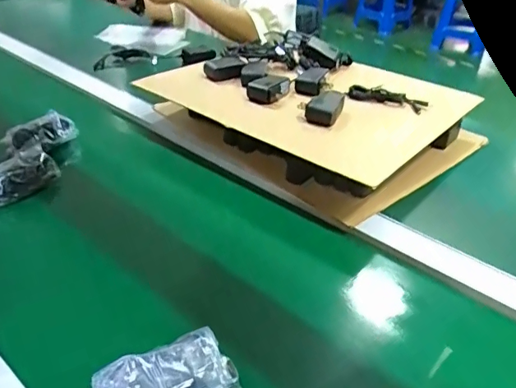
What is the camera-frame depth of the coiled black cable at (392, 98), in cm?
78.9
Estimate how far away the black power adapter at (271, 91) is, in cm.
79.5
